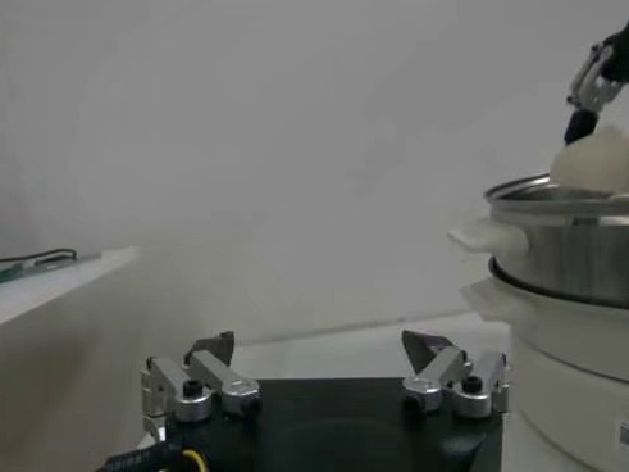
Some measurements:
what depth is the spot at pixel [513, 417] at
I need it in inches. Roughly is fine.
about 16 inches
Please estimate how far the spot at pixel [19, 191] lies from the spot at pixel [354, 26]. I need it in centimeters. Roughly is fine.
about 64 centimeters
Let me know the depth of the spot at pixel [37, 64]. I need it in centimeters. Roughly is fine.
about 69 centimeters
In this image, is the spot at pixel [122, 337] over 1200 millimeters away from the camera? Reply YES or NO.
NO
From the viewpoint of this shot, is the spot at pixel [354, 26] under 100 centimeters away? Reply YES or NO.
YES
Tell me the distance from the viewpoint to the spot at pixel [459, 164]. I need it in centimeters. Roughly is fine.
about 67 centimeters
